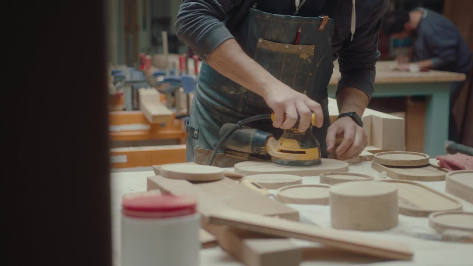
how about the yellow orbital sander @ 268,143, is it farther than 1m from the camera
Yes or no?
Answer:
yes
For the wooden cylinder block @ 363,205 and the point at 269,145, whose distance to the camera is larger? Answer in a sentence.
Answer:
In this photo, of the wooden cylinder block @ 363,205 and the point at 269,145, the more distant one is the point at 269,145.
